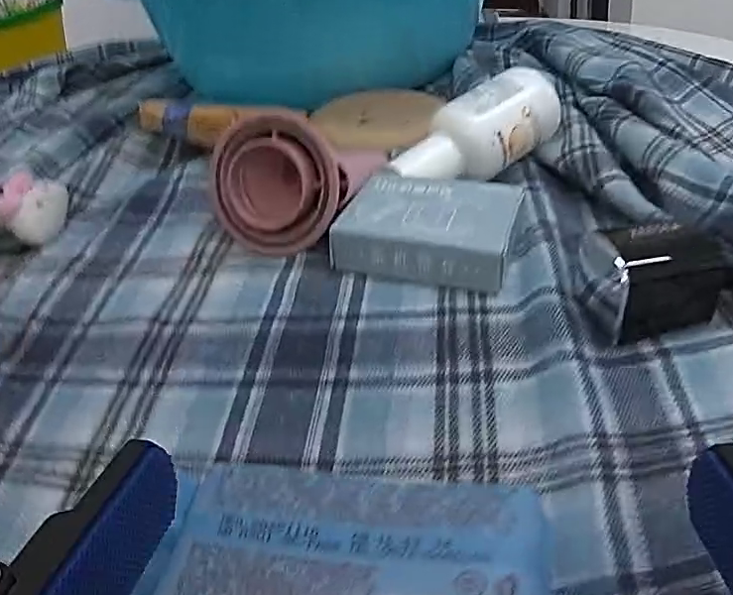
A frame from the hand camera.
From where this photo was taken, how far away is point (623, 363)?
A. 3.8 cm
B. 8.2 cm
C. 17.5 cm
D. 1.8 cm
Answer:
C
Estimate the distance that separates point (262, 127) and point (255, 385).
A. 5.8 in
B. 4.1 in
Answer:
B
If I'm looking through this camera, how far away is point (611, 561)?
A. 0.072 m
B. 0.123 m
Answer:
B
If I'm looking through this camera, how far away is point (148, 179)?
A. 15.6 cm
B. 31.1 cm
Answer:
B
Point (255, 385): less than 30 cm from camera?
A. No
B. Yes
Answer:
B
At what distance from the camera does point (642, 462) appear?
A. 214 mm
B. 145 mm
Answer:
B
